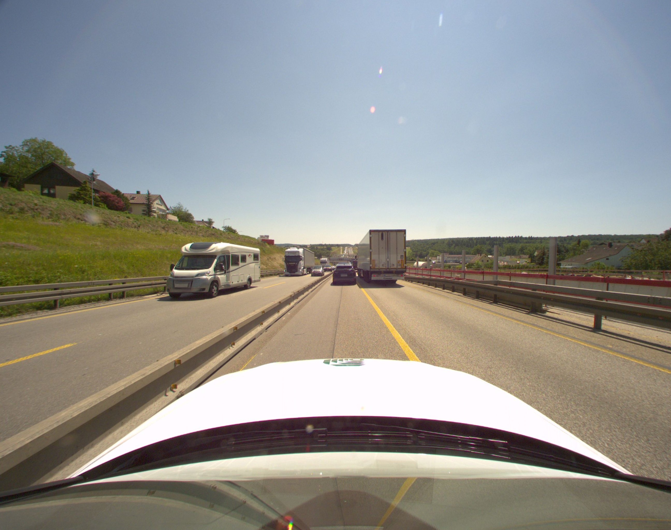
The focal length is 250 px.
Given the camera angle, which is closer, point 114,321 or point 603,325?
point 603,325

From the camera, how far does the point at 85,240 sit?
25.9 m

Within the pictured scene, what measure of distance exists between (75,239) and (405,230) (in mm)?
31993

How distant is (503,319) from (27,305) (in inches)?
576

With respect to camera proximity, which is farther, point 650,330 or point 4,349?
point 650,330

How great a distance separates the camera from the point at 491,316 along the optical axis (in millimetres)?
7266

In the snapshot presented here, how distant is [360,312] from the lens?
26.1 ft

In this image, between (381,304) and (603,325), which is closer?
(603,325)

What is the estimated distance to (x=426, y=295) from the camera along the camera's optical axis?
12148 mm

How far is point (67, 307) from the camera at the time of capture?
29.5 ft

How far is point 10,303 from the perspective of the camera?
24.2 feet

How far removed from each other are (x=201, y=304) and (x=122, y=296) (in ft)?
16.0

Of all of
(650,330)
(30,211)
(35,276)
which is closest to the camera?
(650,330)

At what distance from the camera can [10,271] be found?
11007mm

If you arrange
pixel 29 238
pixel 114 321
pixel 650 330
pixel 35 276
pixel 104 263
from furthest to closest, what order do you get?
pixel 29 238 → pixel 104 263 → pixel 35 276 → pixel 114 321 → pixel 650 330

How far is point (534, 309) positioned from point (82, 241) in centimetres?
3682

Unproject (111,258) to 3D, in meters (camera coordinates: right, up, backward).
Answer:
(-15.26, 0.34, -16.77)

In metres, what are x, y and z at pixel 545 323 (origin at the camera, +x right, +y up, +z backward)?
(5.15, -1.48, -6.31)

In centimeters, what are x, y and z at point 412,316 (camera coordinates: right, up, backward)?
(208, -150, -722)

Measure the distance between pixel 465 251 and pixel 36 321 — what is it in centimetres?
2586

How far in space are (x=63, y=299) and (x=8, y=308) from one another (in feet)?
5.31

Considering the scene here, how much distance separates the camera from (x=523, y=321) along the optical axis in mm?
6511

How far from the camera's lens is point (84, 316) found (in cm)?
758
